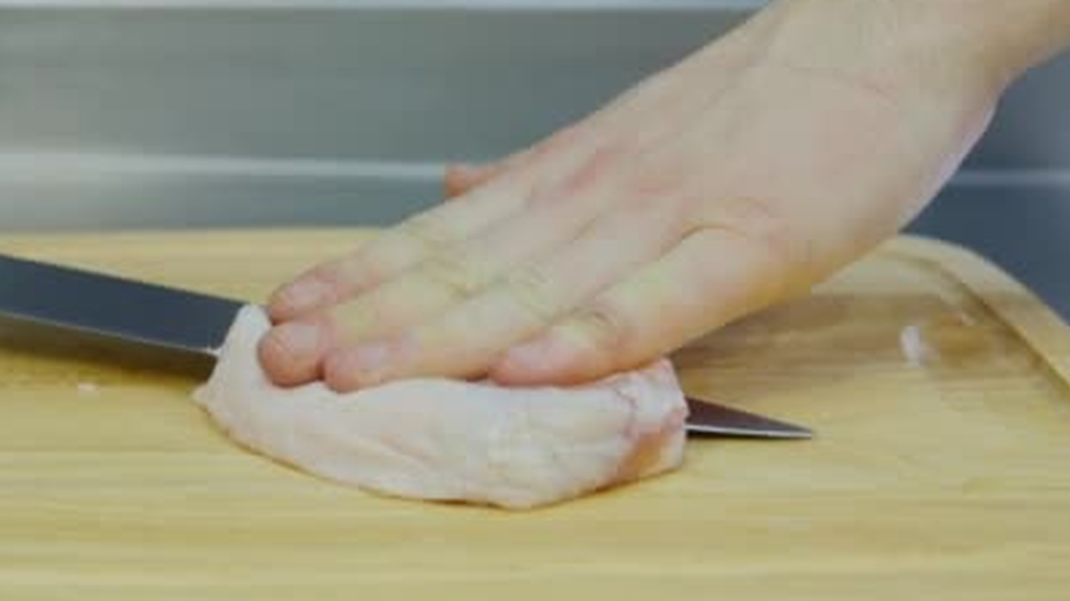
Along its longest axis, the raw chicken breast located at [454, 432] measures 10.1 centimetres.
The picture puts the raw chicken breast located at [454, 432] at a depth of 61.7 centimetres.
